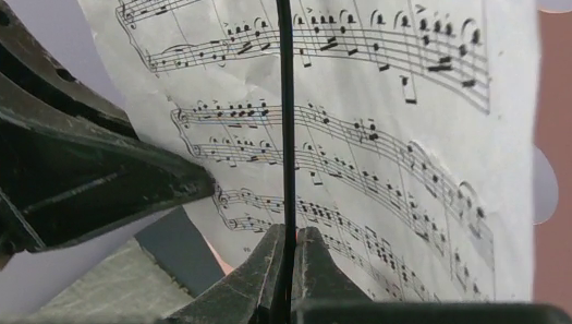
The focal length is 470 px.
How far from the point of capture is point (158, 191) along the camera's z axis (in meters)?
0.214

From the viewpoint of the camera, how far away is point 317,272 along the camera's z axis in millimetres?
100

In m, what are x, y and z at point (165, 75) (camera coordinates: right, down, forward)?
(-0.047, -0.034, 0.190)

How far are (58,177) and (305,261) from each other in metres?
0.143

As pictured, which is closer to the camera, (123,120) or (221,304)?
(221,304)

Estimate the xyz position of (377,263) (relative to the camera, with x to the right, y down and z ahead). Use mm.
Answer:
(32, 35, 162)

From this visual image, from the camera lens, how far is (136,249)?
3.246 ft

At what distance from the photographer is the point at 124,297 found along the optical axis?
2.898 ft

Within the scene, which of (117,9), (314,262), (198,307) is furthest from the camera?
(117,9)

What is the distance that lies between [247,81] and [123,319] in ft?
0.462

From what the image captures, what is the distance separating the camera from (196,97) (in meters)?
0.187

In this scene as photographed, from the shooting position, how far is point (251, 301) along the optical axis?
0.085m

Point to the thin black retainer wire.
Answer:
(288, 82)

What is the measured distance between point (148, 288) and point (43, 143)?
0.752 m

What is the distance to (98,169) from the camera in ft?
0.677

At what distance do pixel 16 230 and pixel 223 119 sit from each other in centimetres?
10.7

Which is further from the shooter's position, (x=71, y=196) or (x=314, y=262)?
(x=71, y=196)

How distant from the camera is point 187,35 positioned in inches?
6.78
